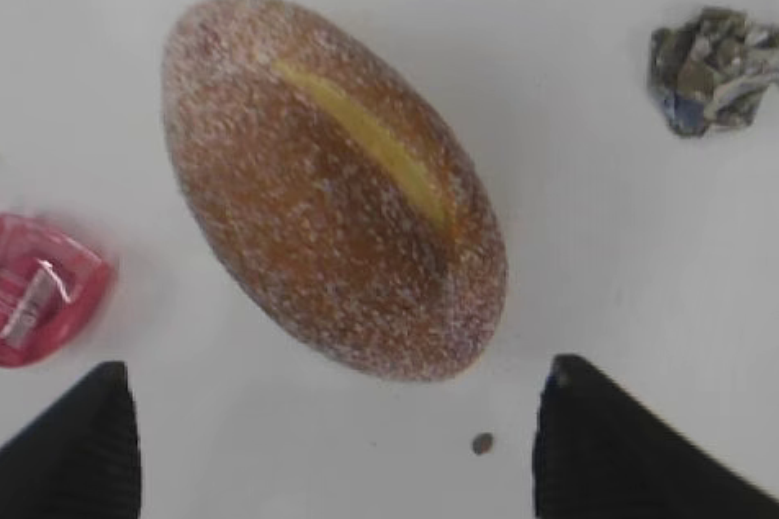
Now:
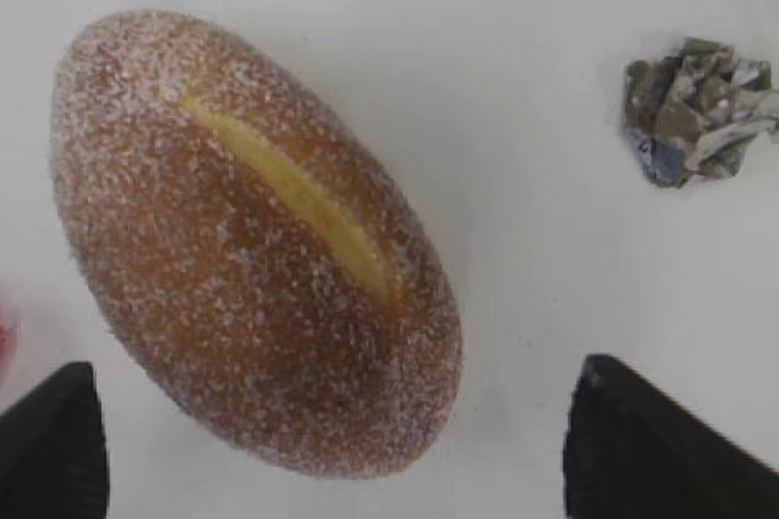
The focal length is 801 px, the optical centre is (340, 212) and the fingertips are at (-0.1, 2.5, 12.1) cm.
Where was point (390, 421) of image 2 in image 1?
[445, 327]
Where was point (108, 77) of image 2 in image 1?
[210, 47]
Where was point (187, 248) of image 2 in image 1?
[280, 178]
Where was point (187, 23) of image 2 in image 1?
[274, 2]
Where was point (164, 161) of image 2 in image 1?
[261, 110]
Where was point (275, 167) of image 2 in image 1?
[351, 114]
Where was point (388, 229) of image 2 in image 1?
[446, 163]
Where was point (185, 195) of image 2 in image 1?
[279, 137]
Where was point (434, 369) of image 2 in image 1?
[483, 285]
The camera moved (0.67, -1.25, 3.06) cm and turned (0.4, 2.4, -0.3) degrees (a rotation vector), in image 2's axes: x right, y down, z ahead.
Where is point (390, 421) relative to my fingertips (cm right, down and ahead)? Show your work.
In image 1: (445, 327)
Lens distortion: small
Without the rotation = (445, 327) rotated by (-0.4, -2.4, 0.3) degrees = (411, 333)
Shift in y = 333 − 421 = -88 px
Pixels from centre = 333 − 212 = 121 px
Depth = (focal length × move down − pixels from centre × move ahead) ÷ shift = (801 × (-1.25) − 121 × 3.06) ÷ (-88) = (-1001.25 − 370.26) ÷ (-88) = -1371.51 ÷ (-88) = 15.6 cm
Right of the camera = (x − centre x) × depth ÷ focal length = (390 − 340) × 15.6 ÷ 801 = 1.0 cm
Down from the camera = (y − centre y) × depth ÷ focal length = (421 − 212) × 15.6 ÷ 801 = 4.1 cm
From the fingertips = (right, down, depth) − fingertips = (1.0, 4.1, 15.6) − (-0.1, 2.5, 12.1) = (1.1, 1.6, 3.5) cm
Between the fingers? no
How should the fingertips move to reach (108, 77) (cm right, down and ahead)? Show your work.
In image 1: (210, 47)
Lens distortion: small
Without the rotation = (210, 47) rotated by (-0.4, -2.4, 0.3) degrees = (176, 51)
Shift in x = 176 − 108 = 68 px
Pixels from centre = 176 − 340 = -164 px
Depth = (focal length × move right − pixels from centre × move ahead) ÷ shift = (801 × 0.67 − (-164) × 3.06) ÷ 68 = (536.67 − (-501.84)) ÷ 68 = 1038.51 ÷ 68 = 15.3 cm
Right of the camera = (x − centre x) × depth ÷ focal length = (108 − 340) × 15.3 ÷ 801 = -4.4 cm
Down from the camera = (y − centre y) × depth ÷ focal length = (77 − 212) × 15.3 ÷ 801 = -2.6 cm
From the fingertips = (right, down, depth) − fingertips = (-4.4, -2.6, 15.3) − (-0.1, 2.5, 12.1) = (-4.3, -5.1, 3.2) cm
Between the fingers? no
